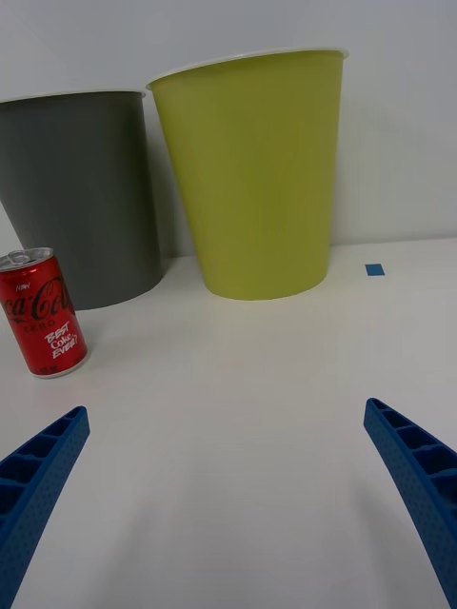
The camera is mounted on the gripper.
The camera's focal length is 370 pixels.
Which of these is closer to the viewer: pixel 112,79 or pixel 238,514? Pixel 238,514
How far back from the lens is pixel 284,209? Around 370 millimetres
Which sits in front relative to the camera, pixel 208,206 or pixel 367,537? Pixel 367,537
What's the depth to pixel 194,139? Around 348 millimetres
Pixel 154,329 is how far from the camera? Around 387 millimetres
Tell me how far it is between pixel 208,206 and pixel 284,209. Around 76 millimetres
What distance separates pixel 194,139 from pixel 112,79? Around 236 millimetres
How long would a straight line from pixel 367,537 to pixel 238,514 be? Around 63 millimetres
